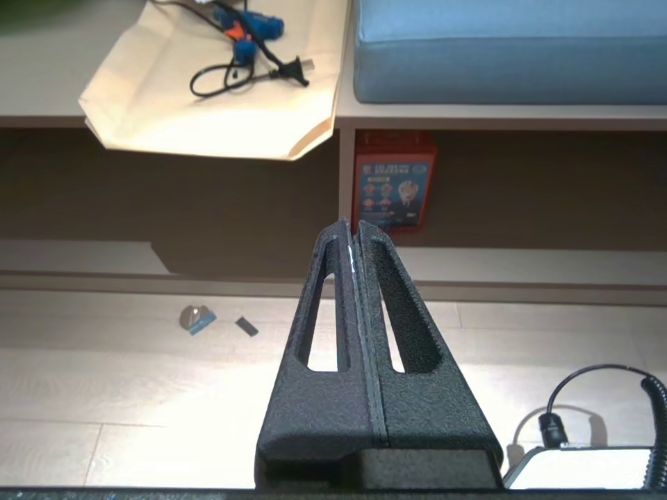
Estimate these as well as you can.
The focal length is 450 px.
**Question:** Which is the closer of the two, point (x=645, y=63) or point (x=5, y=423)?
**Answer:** point (x=645, y=63)

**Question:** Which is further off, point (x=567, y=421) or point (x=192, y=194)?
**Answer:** point (x=192, y=194)

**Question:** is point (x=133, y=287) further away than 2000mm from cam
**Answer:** No.

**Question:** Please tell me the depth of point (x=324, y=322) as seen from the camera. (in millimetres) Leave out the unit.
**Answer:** 845

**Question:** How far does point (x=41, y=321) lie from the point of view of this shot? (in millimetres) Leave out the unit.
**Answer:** 847

